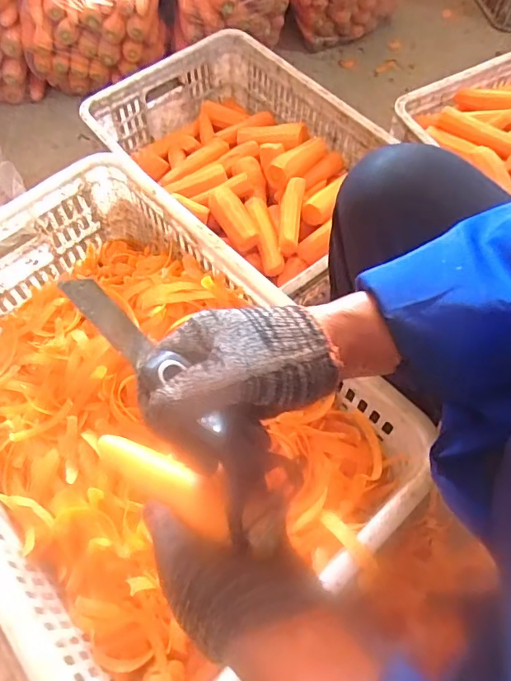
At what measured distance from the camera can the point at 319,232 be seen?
78.8 cm

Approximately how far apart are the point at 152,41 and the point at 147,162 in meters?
0.46

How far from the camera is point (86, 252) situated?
800 mm

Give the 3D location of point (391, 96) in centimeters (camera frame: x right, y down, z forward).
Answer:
(33.4, -60.8, 122.4)

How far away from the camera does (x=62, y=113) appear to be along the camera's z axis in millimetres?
1251

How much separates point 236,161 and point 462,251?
62.5cm

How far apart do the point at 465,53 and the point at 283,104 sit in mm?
715

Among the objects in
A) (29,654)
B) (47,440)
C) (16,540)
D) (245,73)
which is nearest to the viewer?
(29,654)

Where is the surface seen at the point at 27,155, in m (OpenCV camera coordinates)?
(-0.542, -0.442, 1.112)

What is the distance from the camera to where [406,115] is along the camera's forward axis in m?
0.78

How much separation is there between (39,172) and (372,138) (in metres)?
0.74

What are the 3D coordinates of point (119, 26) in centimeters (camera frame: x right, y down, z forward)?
(-31.7, -73.4, 109.4)

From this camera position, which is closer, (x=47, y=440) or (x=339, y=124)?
(x=47, y=440)

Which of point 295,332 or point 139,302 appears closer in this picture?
point 295,332

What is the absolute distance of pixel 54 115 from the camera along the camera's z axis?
48.46 inches

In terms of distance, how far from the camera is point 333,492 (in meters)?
0.56

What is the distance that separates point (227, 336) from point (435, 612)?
0.56 meters

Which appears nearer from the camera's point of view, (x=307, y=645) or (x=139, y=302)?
(x=307, y=645)

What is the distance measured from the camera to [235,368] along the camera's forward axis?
28.5cm

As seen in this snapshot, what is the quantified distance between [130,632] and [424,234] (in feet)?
1.71

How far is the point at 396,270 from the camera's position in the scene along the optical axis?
34.0 cm

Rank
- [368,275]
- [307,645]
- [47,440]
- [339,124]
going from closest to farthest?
1. [307,645]
2. [368,275]
3. [47,440]
4. [339,124]

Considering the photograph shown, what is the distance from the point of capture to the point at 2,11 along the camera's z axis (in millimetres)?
1091
